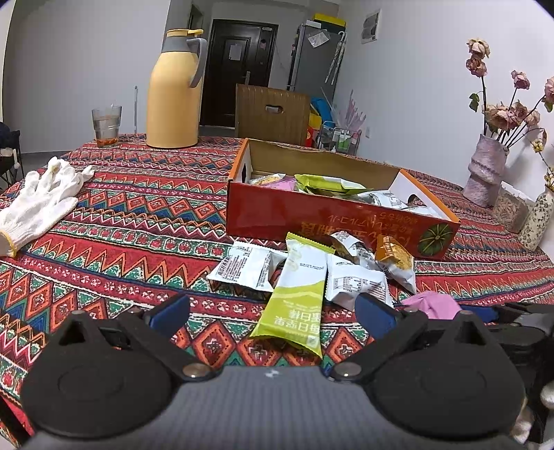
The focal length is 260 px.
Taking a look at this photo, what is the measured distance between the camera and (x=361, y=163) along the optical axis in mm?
481

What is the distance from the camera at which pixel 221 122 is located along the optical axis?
14.848 ft

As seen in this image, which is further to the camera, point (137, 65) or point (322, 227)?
point (137, 65)

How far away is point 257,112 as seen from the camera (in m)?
1.15

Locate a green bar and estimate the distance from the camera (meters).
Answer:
(294,294), 0.212 meters

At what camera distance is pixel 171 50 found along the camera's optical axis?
469 millimetres

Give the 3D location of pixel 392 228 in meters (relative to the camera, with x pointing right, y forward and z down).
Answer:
(0.149, 0.301, -0.003)

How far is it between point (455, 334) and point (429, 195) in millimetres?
387

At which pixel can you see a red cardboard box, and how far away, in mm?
[311,215], 290 mm

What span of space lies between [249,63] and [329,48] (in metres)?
2.06

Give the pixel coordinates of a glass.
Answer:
[105, 126]

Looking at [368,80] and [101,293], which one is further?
[368,80]

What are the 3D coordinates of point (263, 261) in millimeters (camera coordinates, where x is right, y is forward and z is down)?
(-9, 246, 29)

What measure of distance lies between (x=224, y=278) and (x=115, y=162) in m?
0.41

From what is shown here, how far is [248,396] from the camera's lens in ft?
0.16

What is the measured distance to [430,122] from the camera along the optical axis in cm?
112.3

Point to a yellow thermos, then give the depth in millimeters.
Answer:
(174, 93), 510 millimeters

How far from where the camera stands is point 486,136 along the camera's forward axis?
1.940 ft

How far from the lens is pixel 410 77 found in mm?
1265

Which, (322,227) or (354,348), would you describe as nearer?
(354,348)

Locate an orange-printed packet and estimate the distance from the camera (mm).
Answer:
(395, 260), 257 mm

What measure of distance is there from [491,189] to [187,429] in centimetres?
98.8
